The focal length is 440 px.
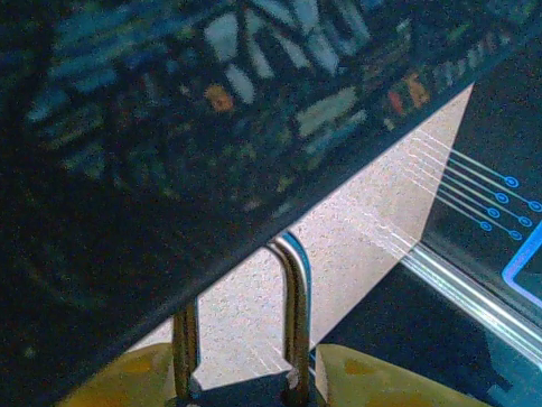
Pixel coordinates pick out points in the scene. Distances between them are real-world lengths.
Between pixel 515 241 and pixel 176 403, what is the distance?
675 millimetres

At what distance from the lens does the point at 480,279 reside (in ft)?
2.53

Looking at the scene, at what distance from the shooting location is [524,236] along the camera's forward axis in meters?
0.63

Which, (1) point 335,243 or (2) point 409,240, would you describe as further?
(2) point 409,240

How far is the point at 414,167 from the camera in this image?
1.805 feet

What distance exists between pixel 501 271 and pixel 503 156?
0.785 feet

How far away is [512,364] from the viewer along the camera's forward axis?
73.9cm

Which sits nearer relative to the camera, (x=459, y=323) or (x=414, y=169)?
(x=414, y=169)

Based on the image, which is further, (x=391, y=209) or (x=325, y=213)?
(x=391, y=209)

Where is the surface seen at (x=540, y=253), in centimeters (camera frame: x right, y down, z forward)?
(37.2, 7.0, 62.6)

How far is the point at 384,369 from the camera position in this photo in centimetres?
8.0

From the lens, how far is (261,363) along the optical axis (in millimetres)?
582

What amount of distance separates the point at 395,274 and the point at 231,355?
459mm

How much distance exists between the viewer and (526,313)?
29.04 inches

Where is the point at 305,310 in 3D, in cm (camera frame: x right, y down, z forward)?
(0.7, 2.2, 8.9)

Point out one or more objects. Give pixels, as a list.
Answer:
- dark blue box (105, 111)

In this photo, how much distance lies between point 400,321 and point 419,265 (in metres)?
0.11

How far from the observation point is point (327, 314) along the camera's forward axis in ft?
2.23
